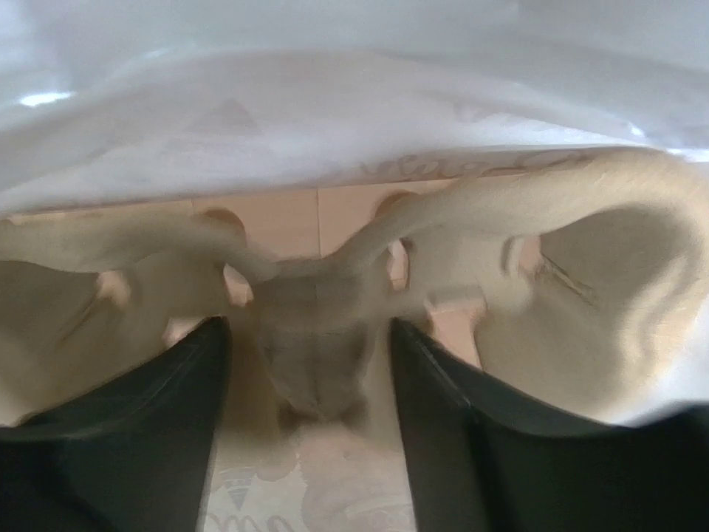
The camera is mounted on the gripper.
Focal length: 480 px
the pulp cup carrier @ column 621, row 277 camera range: 0.14 metres.
depth at the surface at column 105, row 434: 0.06 metres.
camera-to-surface at column 131, row 347 distance: 0.14 metres.
